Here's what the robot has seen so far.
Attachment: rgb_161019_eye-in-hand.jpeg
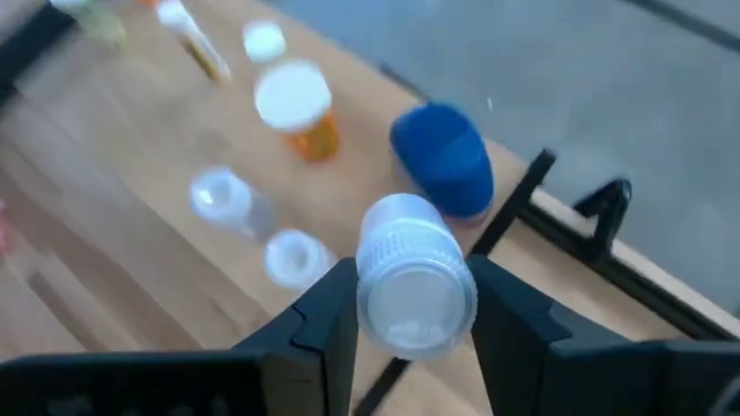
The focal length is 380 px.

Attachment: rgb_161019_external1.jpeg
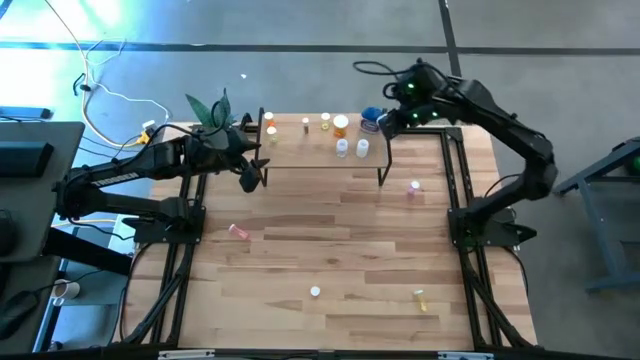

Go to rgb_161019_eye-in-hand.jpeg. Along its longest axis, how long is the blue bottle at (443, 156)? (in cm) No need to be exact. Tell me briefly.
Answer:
The longest measurement of the blue bottle at (443, 156) is around 6 cm.
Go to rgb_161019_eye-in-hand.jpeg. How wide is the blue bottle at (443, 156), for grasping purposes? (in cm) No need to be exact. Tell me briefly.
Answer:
A gripper closing on the blue bottle at (443, 156) needs an opening of about 4 cm.
